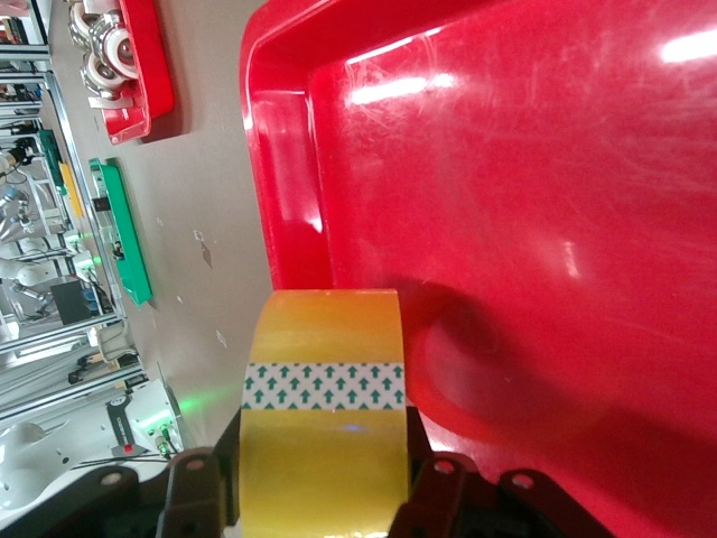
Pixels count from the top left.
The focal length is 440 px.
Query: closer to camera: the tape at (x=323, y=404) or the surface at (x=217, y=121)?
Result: The tape at (x=323, y=404) is closest.
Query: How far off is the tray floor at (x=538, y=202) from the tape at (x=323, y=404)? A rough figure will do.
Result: About 9 cm.
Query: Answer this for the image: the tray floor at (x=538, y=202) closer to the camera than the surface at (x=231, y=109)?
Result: yep
